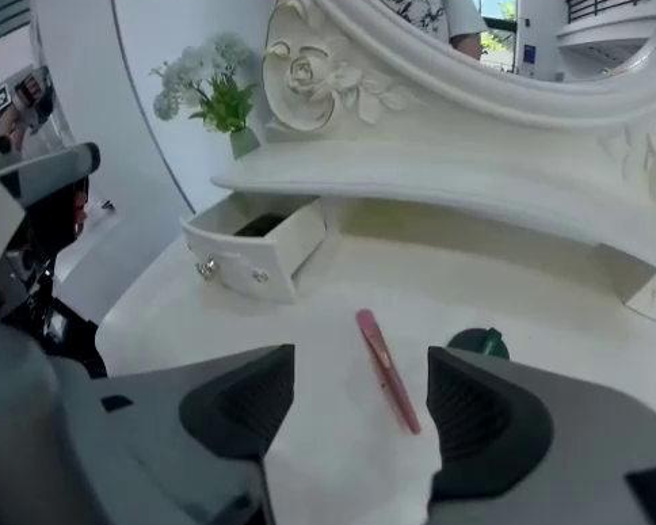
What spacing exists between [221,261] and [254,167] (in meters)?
0.130

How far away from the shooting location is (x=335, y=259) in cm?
23.5

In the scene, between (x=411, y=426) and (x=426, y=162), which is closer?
(x=411, y=426)

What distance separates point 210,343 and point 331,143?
0.939 ft

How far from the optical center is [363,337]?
16.8cm

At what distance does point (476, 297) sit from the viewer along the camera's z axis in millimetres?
166

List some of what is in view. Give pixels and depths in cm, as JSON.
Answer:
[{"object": "pink stick", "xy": [385, 371], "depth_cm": 14.3}, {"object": "raised shelf", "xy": [464, 200], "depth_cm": 13.4}]

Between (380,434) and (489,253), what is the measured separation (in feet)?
0.711

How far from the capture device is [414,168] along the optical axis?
17.3cm

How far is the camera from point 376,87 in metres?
0.185

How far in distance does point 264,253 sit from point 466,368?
0.153 meters

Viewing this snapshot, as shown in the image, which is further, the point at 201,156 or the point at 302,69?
the point at 201,156

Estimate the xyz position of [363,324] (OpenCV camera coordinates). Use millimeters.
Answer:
(31, 55, 175)

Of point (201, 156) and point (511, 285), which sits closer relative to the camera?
point (511, 285)

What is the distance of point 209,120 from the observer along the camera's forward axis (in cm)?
22.5

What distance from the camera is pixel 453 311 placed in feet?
0.538

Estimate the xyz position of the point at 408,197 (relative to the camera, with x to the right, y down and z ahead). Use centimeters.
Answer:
(6.5, -5.3, 15.4)

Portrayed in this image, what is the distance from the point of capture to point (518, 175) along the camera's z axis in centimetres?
14.1
